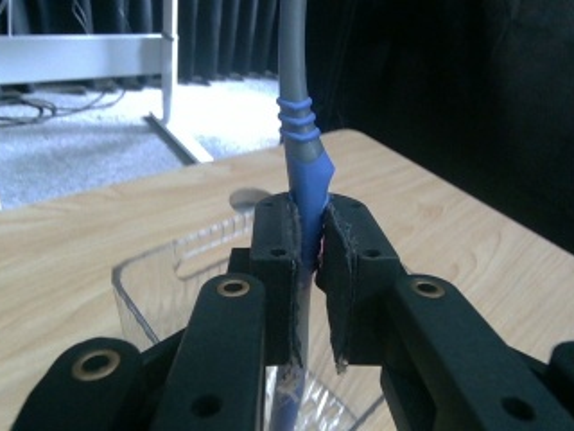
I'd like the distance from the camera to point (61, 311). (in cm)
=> 24.9 centimetres
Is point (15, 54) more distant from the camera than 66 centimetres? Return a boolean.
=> True
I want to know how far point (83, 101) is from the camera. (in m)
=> 1.801 metres
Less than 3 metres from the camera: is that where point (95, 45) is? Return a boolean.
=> True
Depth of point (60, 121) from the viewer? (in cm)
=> 160.7 centimetres
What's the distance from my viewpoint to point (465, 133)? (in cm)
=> 125.8 centimetres
